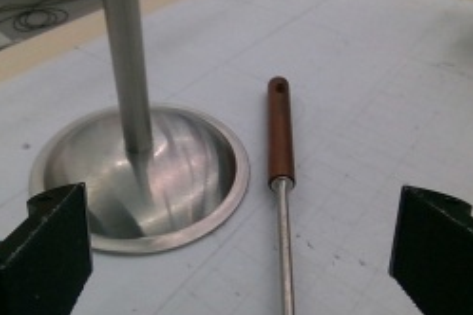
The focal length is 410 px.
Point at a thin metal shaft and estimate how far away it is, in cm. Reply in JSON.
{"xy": [135, 103], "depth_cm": 24.4}
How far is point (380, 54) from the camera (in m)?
0.41
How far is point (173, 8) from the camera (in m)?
0.48
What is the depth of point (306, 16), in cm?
47.1
